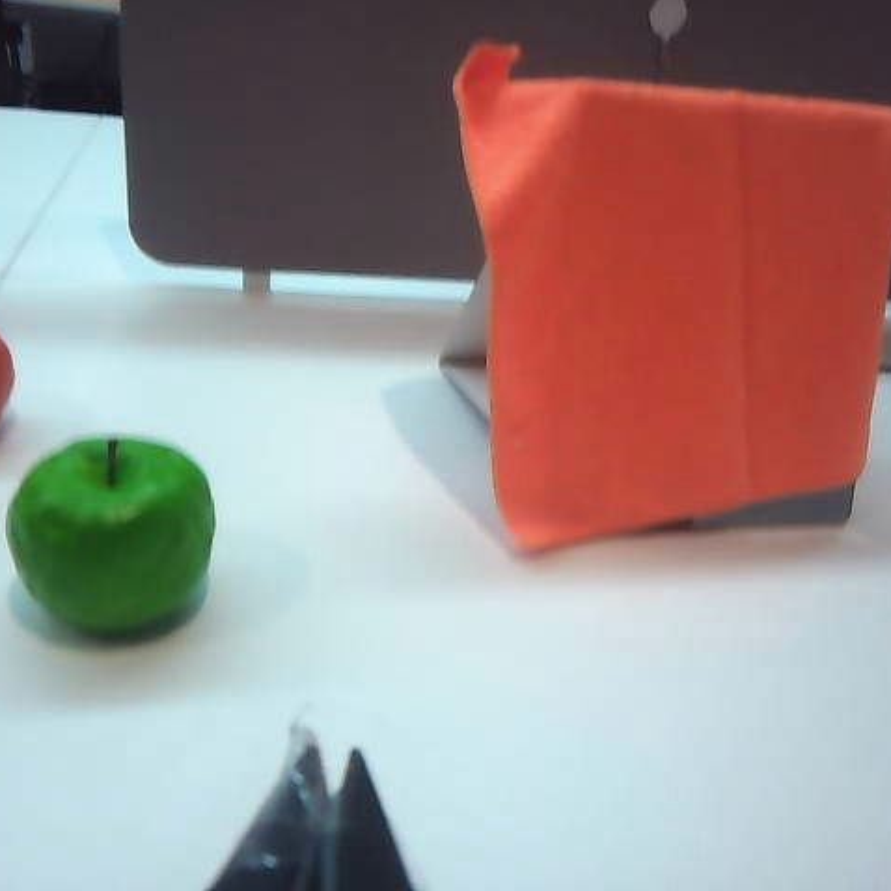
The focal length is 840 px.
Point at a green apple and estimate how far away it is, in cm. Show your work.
Pixel: (110, 522)
Opposite edges: (110, 438), (110, 632)
Span in the image = 632 - 438 = 194 px
Actual span ≈ 7.8 cm
Depth = focal length · actual span / span in the image = 840 · 7.8 / 194 = 33.8 cm
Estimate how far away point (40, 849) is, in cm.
27.1
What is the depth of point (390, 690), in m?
0.349
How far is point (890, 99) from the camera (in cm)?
73.8
